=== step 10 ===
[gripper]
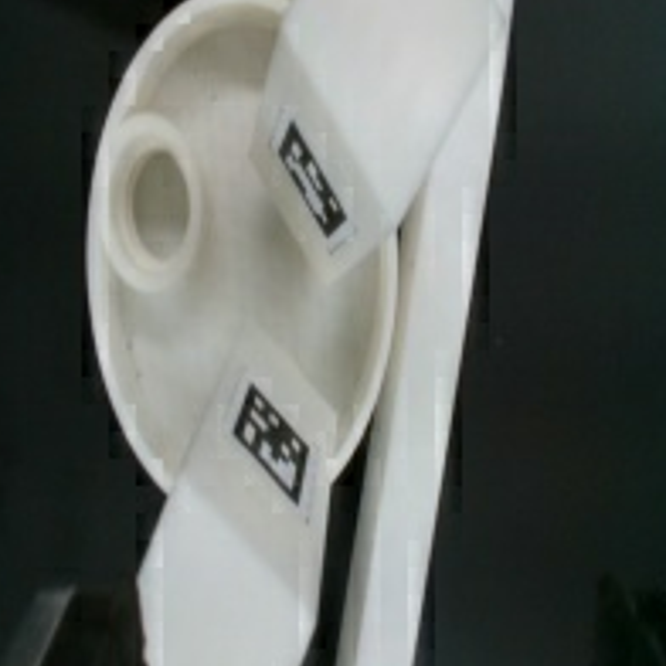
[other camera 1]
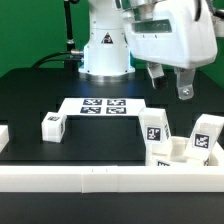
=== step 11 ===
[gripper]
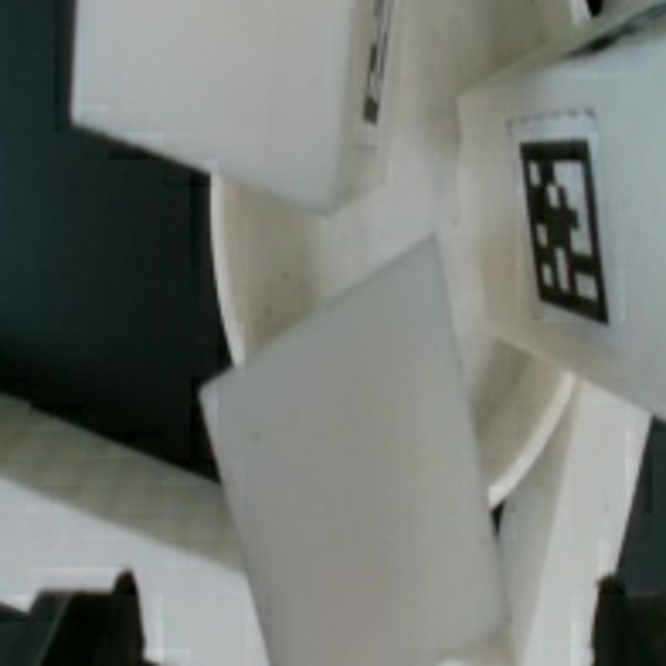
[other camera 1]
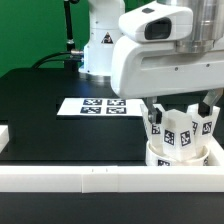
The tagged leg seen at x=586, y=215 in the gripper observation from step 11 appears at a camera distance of 99 millimeters.
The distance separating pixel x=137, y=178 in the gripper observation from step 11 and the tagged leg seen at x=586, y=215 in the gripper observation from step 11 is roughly 123 millimeters.
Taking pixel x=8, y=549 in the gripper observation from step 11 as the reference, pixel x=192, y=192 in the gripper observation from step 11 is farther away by 22 millimeters.
